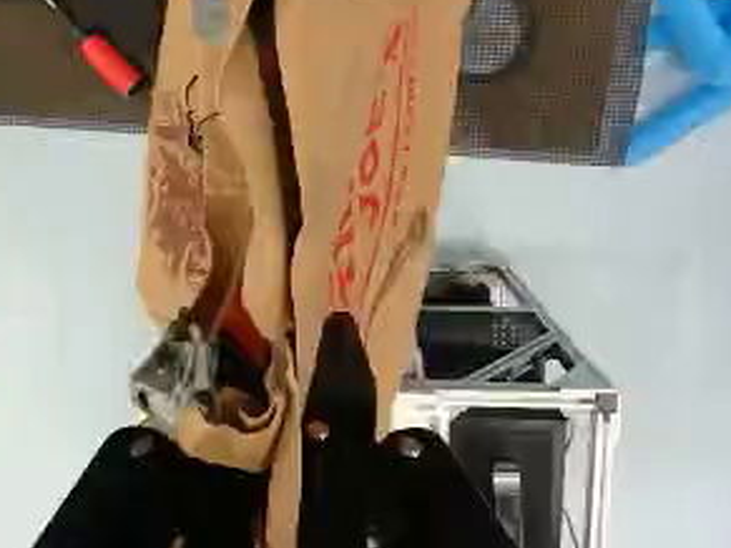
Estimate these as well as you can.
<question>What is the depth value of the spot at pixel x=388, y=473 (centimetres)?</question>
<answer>13.2 centimetres.</answer>
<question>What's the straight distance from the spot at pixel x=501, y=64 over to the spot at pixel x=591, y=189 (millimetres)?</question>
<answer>763 millimetres.</answer>
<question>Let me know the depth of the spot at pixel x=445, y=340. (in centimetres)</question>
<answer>93.7 centimetres.</answer>
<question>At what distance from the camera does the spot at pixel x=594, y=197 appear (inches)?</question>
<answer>48.4 inches.</answer>
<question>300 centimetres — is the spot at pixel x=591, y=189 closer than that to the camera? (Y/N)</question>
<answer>Y.</answer>
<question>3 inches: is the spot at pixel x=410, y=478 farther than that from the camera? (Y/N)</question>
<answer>Y.</answer>
